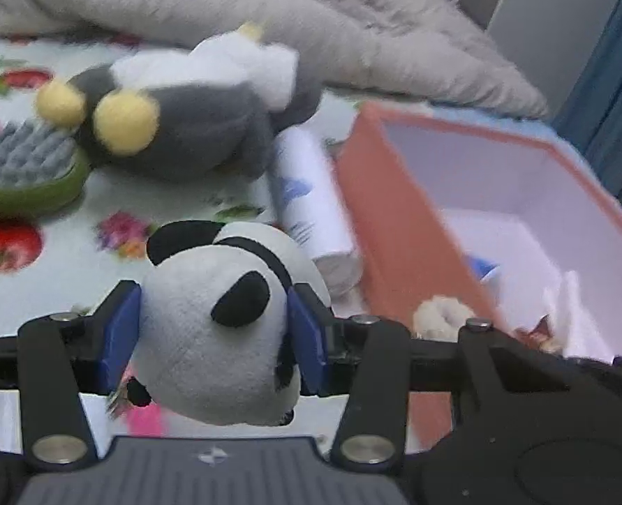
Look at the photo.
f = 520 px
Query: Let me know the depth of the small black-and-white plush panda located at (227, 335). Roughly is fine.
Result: 5 inches.
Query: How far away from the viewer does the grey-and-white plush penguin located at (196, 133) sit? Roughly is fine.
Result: Estimated at 16 inches.
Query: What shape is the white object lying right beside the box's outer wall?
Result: It is a long cylinder.
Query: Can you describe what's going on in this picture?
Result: A gripper with blue pads is holding a small plush panda above a bed. Around it are a grey and white plush toy lying down, a green brush-like item, a white cylinder and an open box with a few things inside. A rumpled pale cover lies at the back, with a blue curtain in the corner.
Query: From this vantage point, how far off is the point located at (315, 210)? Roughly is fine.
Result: 18 inches.
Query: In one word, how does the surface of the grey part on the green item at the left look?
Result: Bumpy
